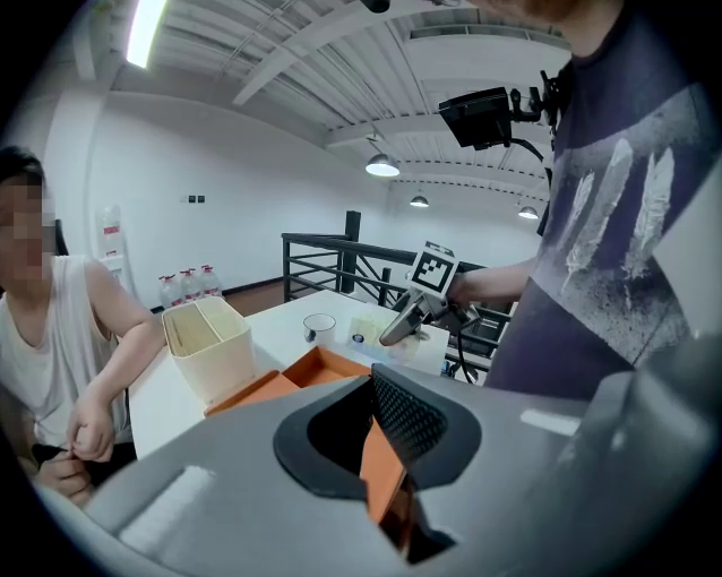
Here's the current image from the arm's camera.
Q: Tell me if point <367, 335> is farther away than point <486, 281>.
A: yes
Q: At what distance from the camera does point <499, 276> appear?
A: roughly 27.5 cm
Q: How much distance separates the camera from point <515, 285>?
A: roughly 26.1 cm
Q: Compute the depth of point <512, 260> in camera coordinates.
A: roughly 370.3 cm
